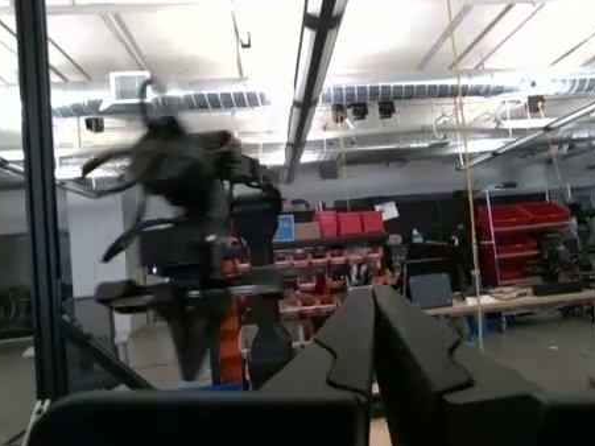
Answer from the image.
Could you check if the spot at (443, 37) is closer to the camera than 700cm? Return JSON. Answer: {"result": true}
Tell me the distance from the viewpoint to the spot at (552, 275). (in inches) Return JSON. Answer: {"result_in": 98.1}
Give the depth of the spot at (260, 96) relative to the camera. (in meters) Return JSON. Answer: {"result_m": 3.670}
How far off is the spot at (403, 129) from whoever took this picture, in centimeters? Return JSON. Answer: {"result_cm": 464.3}
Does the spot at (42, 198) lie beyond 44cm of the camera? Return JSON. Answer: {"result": true}
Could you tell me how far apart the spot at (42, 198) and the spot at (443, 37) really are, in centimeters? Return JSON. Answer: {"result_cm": 357.4}
